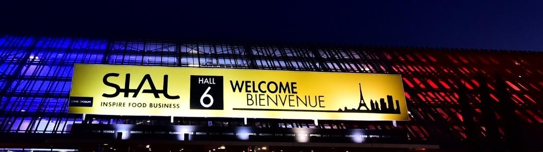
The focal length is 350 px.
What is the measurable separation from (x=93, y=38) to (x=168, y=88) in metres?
19.3

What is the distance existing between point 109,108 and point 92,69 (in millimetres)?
2492

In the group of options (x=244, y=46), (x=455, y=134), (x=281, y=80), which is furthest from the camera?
(x=244, y=46)

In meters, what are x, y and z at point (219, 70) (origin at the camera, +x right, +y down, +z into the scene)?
(-3.14, -0.33, 20.26)

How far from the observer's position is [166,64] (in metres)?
28.3

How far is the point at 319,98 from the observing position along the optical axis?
70.4ft

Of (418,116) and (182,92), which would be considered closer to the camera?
(182,92)

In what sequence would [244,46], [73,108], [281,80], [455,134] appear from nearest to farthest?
1. [73,108]
2. [281,80]
3. [455,134]
4. [244,46]

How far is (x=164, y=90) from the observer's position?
62.0 feet

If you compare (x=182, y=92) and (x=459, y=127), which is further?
(x=459, y=127)

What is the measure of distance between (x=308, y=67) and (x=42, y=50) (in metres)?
24.3

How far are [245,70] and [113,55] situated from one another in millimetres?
15201

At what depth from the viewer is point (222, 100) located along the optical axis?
64.7 ft

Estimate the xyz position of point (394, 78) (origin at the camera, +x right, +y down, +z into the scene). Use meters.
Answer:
(7.20, 0.20, 23.48)

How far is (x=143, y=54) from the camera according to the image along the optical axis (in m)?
29.8

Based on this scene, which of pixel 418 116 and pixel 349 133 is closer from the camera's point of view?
pixel 349 133

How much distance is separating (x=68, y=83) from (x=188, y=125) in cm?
1473

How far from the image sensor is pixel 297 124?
23.2 m

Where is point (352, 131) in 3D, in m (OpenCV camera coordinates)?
(3.83, 2.80, 18.74)

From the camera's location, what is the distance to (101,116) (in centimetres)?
1912

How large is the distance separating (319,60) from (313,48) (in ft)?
12.7

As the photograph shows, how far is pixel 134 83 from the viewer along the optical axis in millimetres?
18599

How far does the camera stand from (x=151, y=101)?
18474 millimetres
